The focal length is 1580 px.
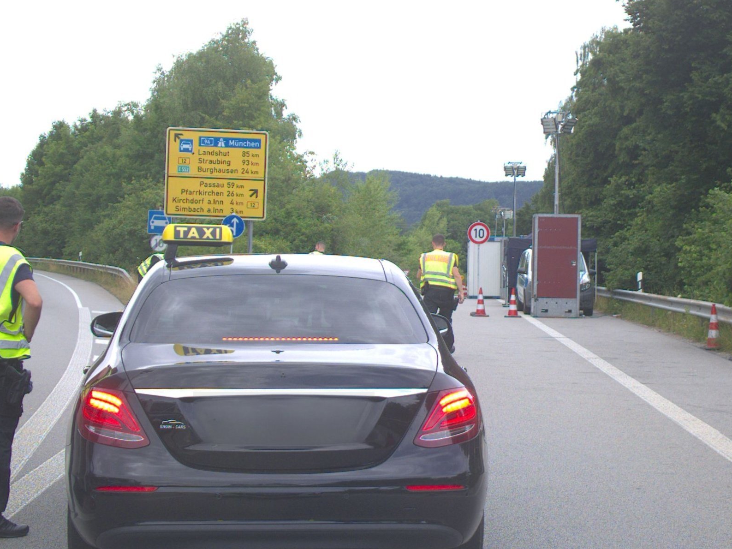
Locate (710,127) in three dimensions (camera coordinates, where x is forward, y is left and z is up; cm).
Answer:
(4269, -934, 397)

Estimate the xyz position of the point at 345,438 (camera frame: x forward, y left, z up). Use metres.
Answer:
(6.23, 0.08, -0.64)

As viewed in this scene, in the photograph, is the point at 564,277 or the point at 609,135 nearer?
the point at 564,277

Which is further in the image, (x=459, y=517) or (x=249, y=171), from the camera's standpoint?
(x=249, y=171)

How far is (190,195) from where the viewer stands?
5174cm

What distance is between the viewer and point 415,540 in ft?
20.0

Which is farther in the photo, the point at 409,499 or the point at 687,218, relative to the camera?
the point at 687,218

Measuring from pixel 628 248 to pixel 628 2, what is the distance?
8.40 meters

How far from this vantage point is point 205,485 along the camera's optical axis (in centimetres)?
603

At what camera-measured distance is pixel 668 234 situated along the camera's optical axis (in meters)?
50.3

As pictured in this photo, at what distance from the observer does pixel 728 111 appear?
134ft

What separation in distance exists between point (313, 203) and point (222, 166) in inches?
388

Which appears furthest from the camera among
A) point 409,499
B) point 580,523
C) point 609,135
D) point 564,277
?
point 609,135

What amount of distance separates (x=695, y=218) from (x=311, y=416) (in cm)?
3840

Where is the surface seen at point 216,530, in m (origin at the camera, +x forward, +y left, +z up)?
(6.05, 0.57, -0.97)

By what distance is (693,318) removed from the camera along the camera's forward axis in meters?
32.5

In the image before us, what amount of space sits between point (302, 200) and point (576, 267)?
22.2 m

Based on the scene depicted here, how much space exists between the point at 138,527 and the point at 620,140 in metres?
54.9

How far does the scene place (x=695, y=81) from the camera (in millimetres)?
43475

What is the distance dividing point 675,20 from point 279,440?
1476 inches

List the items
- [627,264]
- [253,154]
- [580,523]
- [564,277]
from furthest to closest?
[253,154] > [627,264] > [564,277] > [580,523]

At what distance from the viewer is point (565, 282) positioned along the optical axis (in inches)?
1625

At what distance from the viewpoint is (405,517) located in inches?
237
